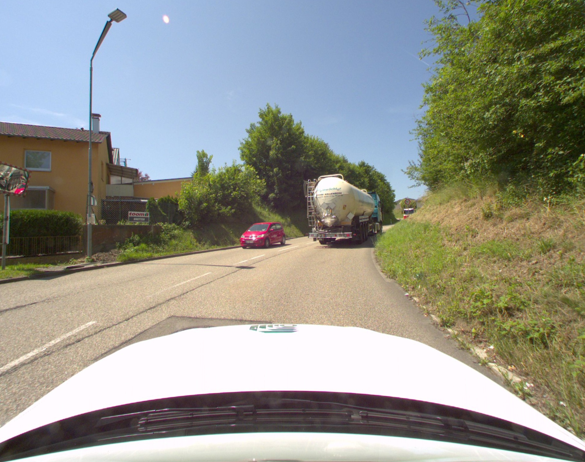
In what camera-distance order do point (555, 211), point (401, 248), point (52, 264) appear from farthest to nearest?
point (52, 264), point (401, 248), point (555, 211)

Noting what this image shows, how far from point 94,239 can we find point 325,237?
1066 centimetres

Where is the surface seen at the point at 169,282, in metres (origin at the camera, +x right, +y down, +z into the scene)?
(-3.30, 1.36, 7.58)

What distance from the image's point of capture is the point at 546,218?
198 inches

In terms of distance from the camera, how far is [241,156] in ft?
109

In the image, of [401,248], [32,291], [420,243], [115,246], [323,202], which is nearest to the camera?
[32,291]

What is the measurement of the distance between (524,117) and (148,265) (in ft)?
37.0

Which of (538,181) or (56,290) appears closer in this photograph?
(538,181)

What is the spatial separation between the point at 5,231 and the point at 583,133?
16.0 m

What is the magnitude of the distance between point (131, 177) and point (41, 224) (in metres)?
15.6

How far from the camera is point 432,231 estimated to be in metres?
8.57

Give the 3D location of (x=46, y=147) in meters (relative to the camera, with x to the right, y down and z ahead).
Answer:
(-14.87, -4.96, 16.15)

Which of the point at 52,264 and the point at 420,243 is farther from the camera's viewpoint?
the point at 52,264

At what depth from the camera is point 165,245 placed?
14.2m

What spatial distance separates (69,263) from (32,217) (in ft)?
7.32

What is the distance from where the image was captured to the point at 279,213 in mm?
31389

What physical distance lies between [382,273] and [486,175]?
13.3 ft

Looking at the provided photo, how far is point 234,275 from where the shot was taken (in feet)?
27.8

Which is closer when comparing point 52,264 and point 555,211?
point 555,211

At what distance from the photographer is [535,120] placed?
5535 mm

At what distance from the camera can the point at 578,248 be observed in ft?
12.6

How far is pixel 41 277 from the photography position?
25.9 feet

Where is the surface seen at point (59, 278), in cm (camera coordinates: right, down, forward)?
(-695, 139, 821)
